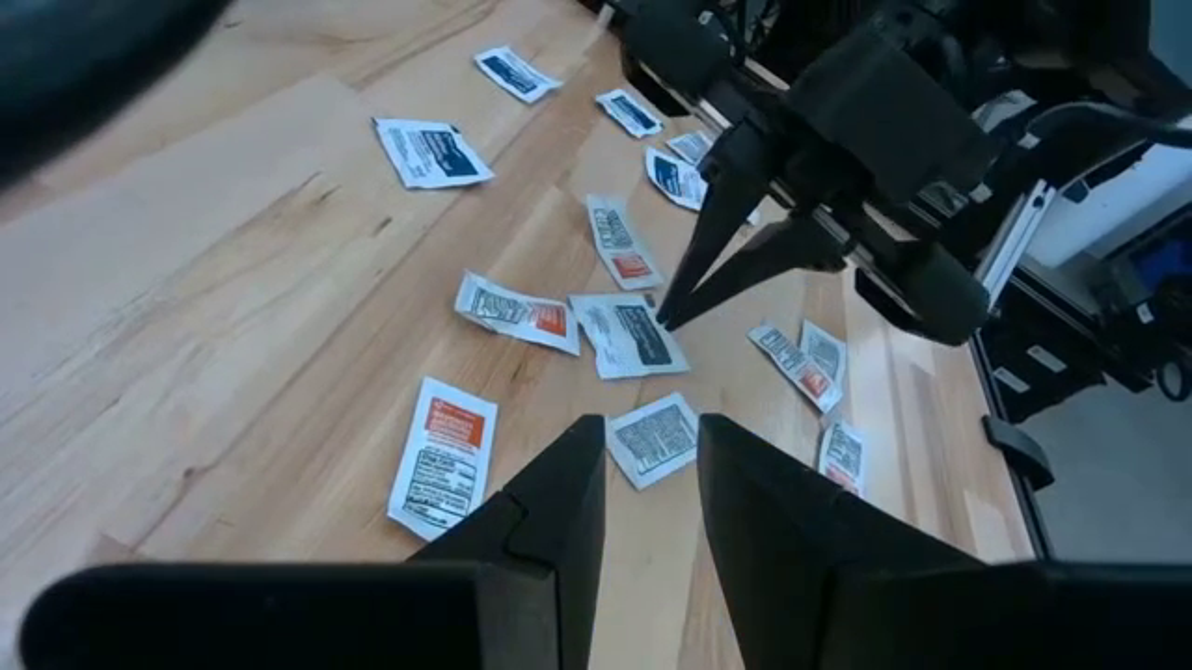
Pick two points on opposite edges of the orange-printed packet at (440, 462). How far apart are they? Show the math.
Actual span ≈ 3.0 cm
Opposite edges: (404, 452), (487, 475)
Apparent span = sqrt((487 - 404)^2 + (475 - 452)^2) = 86 px
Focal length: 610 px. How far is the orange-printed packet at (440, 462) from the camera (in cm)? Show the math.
Distance from the camera = focal length * actual span / apparent span = 610 * 3.0 / 86 = 21.3 cm
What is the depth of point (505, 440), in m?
0.231
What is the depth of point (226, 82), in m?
0.274
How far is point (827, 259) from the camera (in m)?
0.247
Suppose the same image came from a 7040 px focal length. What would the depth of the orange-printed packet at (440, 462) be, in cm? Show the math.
Distance from the camera = focal length * actual span / apparent span = 7040 * 3.0 / 86 = 245.6 cm
